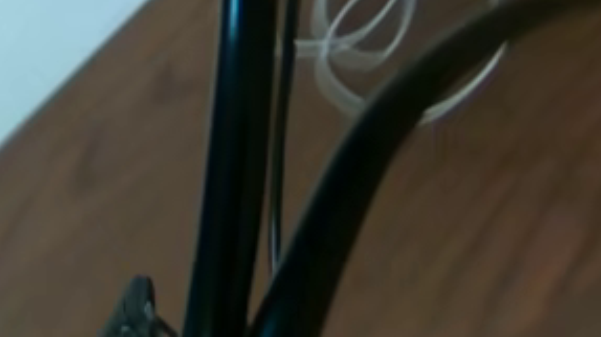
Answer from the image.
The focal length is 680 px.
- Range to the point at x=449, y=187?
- 40.2 cm
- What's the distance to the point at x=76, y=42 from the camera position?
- 51.9 cm
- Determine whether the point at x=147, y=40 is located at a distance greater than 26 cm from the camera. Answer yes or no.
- yes
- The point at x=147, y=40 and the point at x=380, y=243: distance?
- 24.3 cm
